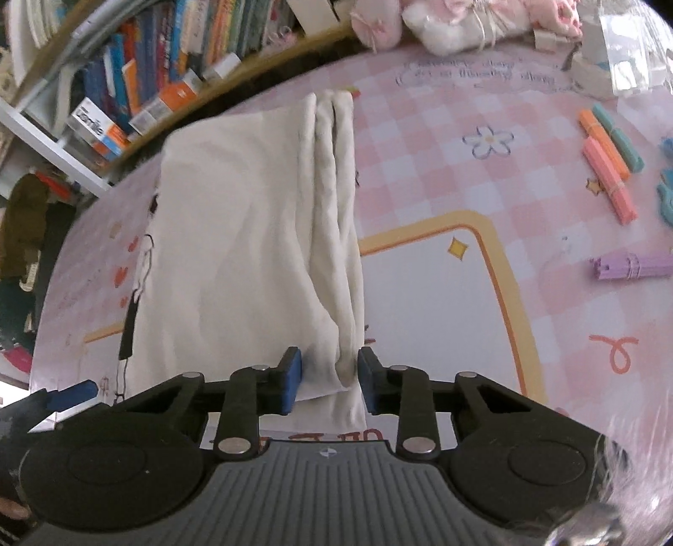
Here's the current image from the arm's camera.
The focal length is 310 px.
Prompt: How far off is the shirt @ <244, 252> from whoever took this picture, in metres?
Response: ~0.231 m.

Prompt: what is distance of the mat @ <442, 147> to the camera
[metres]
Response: ~0.225 m.

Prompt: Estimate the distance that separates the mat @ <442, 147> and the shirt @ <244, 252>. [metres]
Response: ~0.178 m.

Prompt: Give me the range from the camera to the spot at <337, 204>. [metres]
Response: ~0.222 m.

